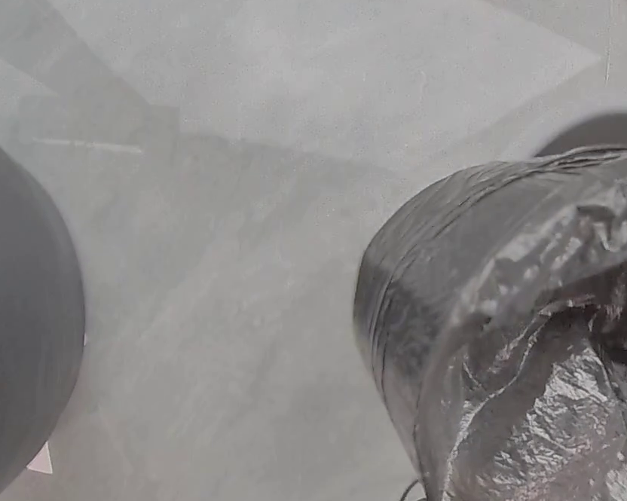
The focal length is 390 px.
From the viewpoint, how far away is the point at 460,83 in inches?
14.43

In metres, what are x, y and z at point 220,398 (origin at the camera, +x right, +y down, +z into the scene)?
(-0.094, 0.138, 0.365)

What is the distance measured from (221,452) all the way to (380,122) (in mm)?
358

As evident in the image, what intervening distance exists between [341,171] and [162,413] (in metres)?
0.288

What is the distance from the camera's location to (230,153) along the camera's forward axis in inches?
14.28

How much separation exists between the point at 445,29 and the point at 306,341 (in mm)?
346

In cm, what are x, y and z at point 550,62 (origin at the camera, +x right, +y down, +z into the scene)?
(25.0, -22.3, 36.4)

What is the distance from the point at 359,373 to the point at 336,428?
6.3 cm

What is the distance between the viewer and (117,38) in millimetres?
350

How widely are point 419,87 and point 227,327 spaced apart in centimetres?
29.4

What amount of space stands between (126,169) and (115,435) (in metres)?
0.252

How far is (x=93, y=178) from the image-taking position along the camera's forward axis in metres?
0.356

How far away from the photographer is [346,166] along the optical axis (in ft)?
1.204

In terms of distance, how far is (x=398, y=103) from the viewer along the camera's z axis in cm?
36.7

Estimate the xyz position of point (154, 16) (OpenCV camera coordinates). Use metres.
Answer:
(-0.163, -0.224, 0.354)

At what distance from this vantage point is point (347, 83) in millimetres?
365

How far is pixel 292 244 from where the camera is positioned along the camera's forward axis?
1.203ft

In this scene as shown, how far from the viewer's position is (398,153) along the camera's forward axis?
0.368m
